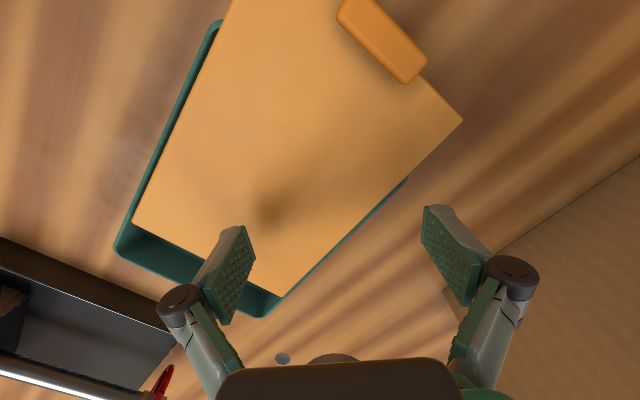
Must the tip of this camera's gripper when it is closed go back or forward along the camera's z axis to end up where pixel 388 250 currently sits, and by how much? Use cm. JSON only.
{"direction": "forward", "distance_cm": 8.0}

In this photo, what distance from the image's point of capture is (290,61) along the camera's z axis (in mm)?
110

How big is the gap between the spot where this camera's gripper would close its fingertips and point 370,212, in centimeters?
3.4

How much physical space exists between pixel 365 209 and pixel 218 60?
0.110 meters

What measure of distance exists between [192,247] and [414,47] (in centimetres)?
17.1

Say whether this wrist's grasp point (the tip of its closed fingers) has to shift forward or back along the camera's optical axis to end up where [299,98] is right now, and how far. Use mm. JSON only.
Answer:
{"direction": "back", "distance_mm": 18}

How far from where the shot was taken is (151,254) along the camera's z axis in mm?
191

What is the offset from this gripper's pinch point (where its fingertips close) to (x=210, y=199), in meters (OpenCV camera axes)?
(-0.075, -0.019, 0.010)

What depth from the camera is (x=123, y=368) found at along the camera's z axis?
270 millimetres

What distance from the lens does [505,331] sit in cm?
7.3

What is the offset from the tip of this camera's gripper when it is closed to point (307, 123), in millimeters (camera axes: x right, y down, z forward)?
(-15, -58, -12)

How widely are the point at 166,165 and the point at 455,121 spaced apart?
158 millimetres

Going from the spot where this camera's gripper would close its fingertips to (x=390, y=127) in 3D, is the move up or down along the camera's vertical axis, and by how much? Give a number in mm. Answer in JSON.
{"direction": "up", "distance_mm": 56}

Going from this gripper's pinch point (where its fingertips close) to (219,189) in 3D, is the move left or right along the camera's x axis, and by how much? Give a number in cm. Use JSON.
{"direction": "left", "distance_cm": 6.8}

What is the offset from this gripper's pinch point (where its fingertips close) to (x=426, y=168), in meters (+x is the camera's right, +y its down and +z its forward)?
(0.071, -0.042, 0.042)

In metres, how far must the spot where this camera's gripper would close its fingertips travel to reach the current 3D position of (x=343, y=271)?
0.106

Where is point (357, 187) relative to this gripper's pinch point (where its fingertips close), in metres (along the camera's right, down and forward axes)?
(0.014, -0.026, 0.005)

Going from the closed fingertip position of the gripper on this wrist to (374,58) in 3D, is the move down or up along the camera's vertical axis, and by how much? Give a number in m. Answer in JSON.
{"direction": "up", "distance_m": 0.079}

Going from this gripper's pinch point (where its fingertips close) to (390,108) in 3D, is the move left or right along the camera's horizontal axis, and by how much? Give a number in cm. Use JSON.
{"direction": "right", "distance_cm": 2.7}

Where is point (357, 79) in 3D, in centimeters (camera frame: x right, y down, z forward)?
(1.8, -5.7, 11.3)
